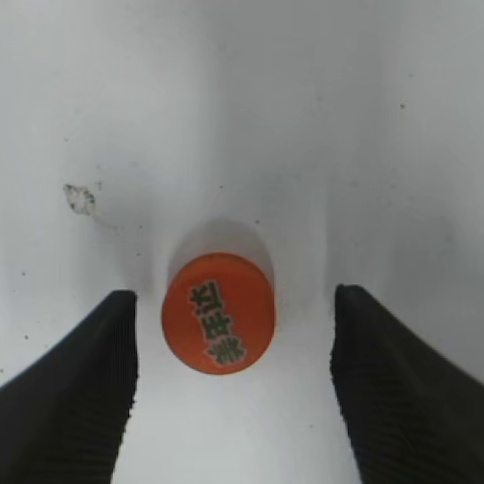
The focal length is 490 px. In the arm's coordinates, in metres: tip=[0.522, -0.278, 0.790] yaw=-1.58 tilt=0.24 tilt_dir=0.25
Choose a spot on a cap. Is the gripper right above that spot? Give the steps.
Cap: at (217, 314)
Where the gripper would land: (236, 327)
Error right in the picture ≈ -0.004 m
Error up in the picture ≈ 0.005 m
Picture right, in the arm's axes = (cos(yaw), sin(yaw)) = (cos(-1.58), sin(-1.58)) = (-0.009, -1.000)
Picture up, in the arm's axes = (-sin(yaw), cos(yaw)) = (1.000, -0.009)
Move = error right × picture right + error up × picture up = -0.004 × (-0.009, -1.000) + 0.005 × (1.000, -0.009) = (0.005, 0.004) m
Target = tip + move = (0.522, -0.278) + (0.005, 0.004) = (0.527, -0.274) m
Distance to move = √(0.005² + 0.004²) = 0.006 m
Lined up (within 0.02 m)? 0.006 < 0.02, so yes
